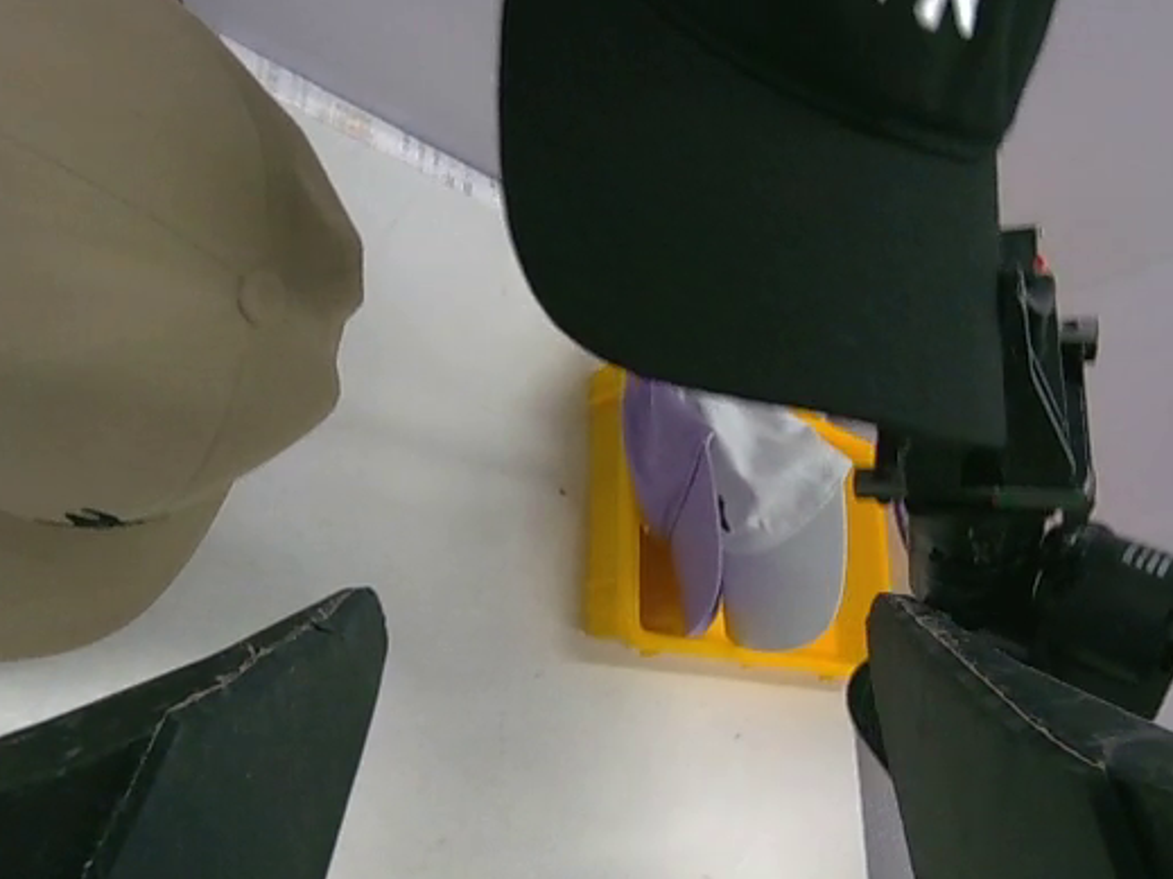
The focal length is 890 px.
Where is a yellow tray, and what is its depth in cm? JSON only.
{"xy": [633, 606], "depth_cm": 62.2}
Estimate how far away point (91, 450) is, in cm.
27.7
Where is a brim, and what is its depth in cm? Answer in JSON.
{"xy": [728, 242], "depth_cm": 18.9}
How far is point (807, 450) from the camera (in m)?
0.62
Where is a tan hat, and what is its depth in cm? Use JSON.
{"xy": [157, 290], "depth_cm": 25.5}
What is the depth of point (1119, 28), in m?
0.57
